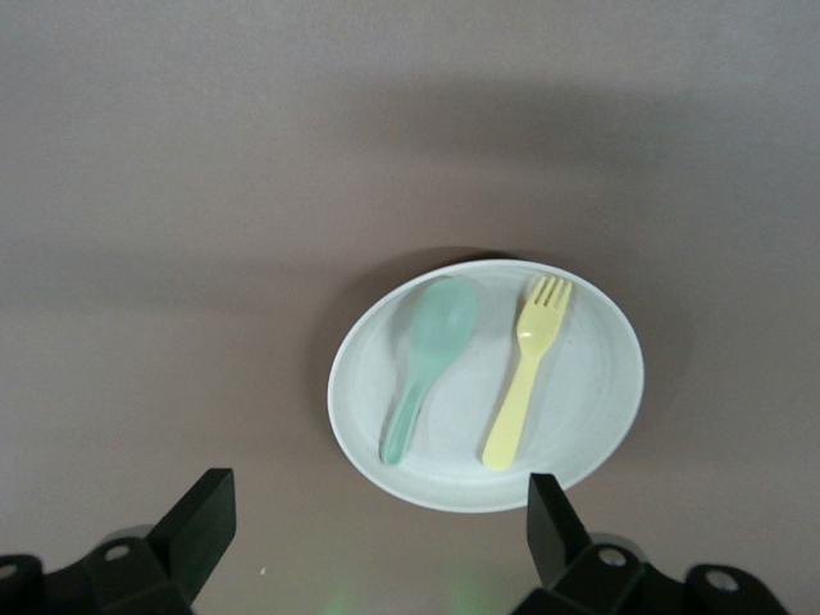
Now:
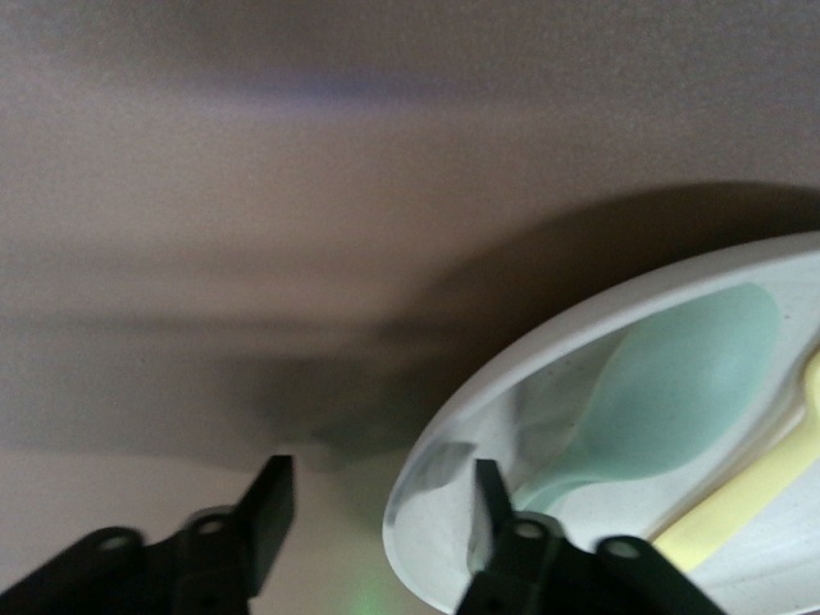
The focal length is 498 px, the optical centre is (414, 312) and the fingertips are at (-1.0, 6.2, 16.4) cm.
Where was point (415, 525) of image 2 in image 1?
[344, 408]
